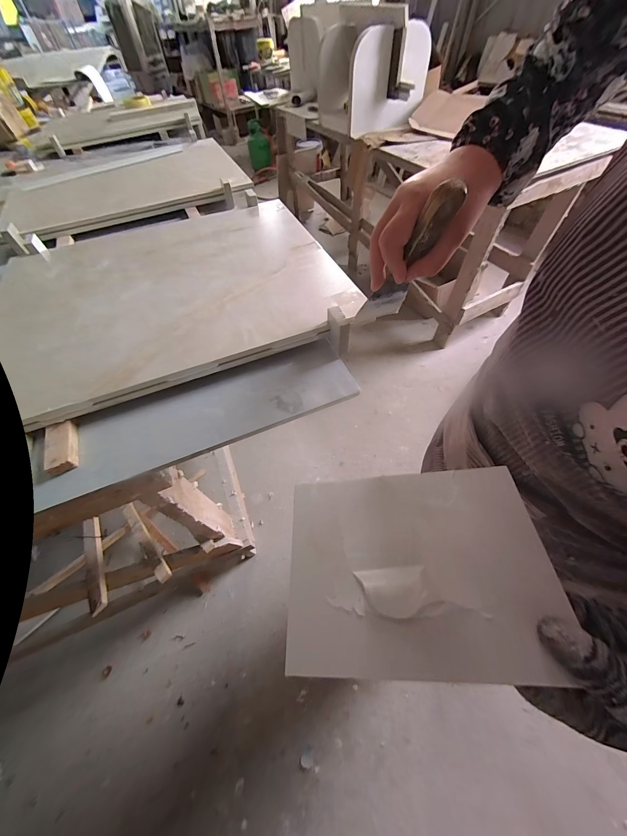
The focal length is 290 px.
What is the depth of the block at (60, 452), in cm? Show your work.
Opposite edges: (61, 423), (60, 474)
Physical span ≈ 6.0 cm
Apparent span = √((61 - 60)² + (474 - 423)²) = 51 px
Depth = focal length · physical span / apparent span = 290 · 6.0 / 51 = 34.1 cm
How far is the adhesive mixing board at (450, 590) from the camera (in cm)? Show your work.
Opposite edges: (286, 623), (578, 623)
Physical span ≈ 24.0 cm
Apparent span = 578 - 286 = 292 px
Depth = focal length · physical span / apparent span = 290 · 24.0 / 292 = 23.8 cm
